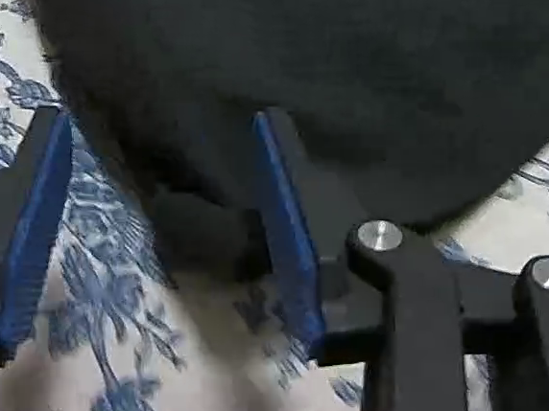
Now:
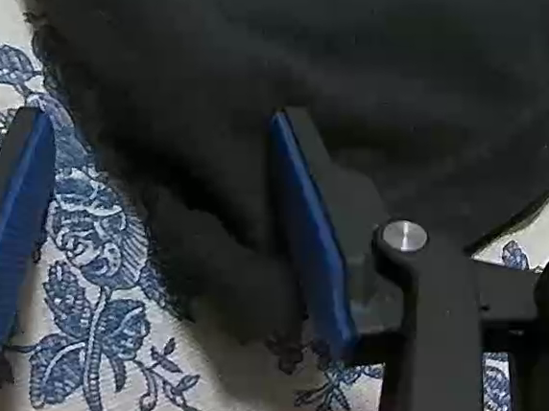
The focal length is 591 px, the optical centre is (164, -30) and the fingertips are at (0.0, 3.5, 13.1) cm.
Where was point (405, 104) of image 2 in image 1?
[368, 118]
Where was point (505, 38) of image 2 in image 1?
[455, 61]
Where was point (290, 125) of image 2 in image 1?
[273, 133]
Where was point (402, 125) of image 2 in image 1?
[365, 136]
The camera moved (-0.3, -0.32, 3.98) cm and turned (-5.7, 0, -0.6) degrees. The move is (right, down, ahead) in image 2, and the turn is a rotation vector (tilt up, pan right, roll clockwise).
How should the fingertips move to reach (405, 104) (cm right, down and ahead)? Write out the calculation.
Match in image 1: (368, 118)
Lens distortion: too large to triangulate
Estimated depth ≈ 13.5 cm
Right of the camera ≈ 6.0 cm
Down from the camera ≈ 3.3 cm
From the fingertips = (right, down, depth) - fingertips = (6.0, 3.3, 13.5) - (0.0, 3.5, 13.1) = (6.0, -0.2, 0.4) cm
Between the fingers? no
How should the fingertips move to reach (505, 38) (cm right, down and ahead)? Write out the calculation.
Match in image 1: (455, 61)
Lens distortion: too large to triangulate
Estimated depth ≈ 15.2 cm
Right of the camera ≈ 10.0 cm
Down from the camera ≈ 2.0 cm
From the fingertips = (right, down, depth) - fingertips = (10.0, 2.0, 15.2) - (0.0, 3.5, 13.1) = (10.0, -1.5, 2.1) cm
Between the fingers? no
